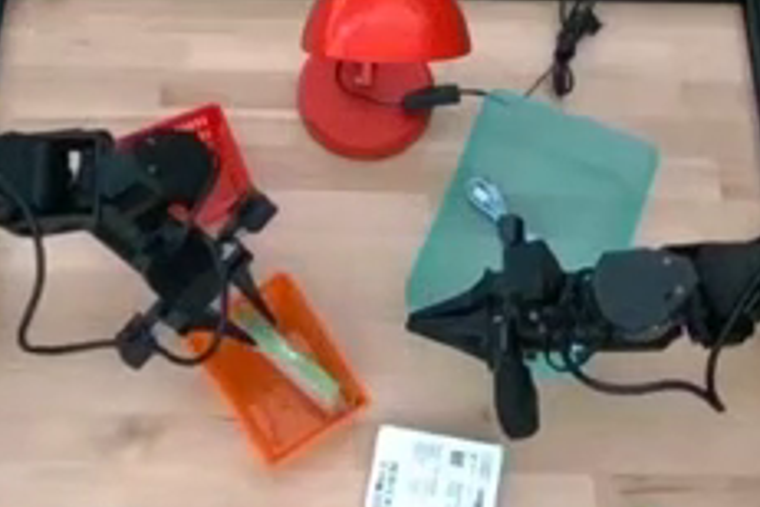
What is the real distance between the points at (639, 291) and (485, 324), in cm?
13.6
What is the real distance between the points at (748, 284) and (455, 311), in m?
0.231
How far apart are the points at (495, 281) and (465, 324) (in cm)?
4.5
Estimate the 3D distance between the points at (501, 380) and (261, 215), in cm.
24.2
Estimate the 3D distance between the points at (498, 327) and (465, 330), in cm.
2.7
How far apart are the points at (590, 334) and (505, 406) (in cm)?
9.6
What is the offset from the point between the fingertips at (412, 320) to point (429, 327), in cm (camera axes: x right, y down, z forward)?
1.3, 0.4, -1.3
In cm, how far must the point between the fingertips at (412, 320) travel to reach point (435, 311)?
2.3
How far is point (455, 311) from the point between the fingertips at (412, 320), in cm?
3.8
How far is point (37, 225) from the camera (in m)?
0.813
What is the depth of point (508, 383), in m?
0.801
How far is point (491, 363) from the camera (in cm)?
85.7
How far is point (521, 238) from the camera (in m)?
0.890
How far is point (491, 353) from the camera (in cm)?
84.5
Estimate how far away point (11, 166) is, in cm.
79.9
